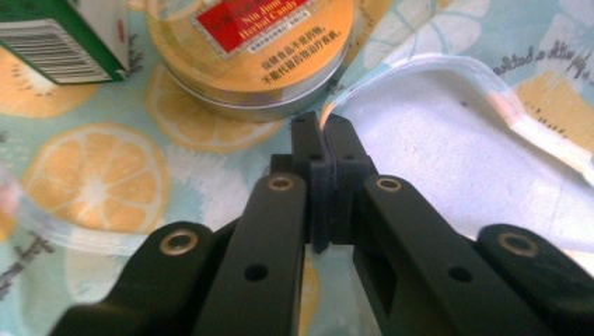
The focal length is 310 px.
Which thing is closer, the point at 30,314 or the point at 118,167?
the point at 30,314

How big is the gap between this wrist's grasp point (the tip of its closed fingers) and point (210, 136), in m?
0.038

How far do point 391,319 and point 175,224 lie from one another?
0.169 feet

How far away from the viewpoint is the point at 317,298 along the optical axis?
0.327ft

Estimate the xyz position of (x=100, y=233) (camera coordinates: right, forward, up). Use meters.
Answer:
(-0.065, 0.100, -0.022)

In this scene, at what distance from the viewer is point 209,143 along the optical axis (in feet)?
0.367

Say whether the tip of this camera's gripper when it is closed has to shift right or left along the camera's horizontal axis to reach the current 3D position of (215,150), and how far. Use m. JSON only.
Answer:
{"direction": "left", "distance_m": 0.035}

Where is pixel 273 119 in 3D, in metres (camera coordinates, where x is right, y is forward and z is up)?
(-0.009, 0.115, 0.018)

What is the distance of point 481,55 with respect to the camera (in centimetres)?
11.7

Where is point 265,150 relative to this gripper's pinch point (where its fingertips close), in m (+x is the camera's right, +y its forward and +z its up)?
(-0.016, 0.003, 0.002)

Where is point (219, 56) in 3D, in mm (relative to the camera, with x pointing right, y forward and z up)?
(-27, 103, 38)

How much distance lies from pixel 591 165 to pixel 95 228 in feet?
0.592

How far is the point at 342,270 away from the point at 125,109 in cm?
9.9

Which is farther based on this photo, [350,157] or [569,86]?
[569,86]

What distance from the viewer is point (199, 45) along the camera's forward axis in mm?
104

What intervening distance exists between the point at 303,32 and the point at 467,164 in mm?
78

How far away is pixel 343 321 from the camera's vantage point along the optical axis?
0.322ft

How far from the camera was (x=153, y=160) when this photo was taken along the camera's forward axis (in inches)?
4.32

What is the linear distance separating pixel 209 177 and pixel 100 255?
0.136 feet

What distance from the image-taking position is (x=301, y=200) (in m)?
0.073

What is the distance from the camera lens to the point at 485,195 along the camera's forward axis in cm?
11.1

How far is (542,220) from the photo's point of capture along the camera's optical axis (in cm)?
11.0

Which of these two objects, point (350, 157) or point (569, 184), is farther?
point (569, 184)

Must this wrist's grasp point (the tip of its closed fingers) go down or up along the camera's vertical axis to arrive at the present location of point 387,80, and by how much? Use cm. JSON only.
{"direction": "up", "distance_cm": 3.0}

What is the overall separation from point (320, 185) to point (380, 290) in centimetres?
3.1
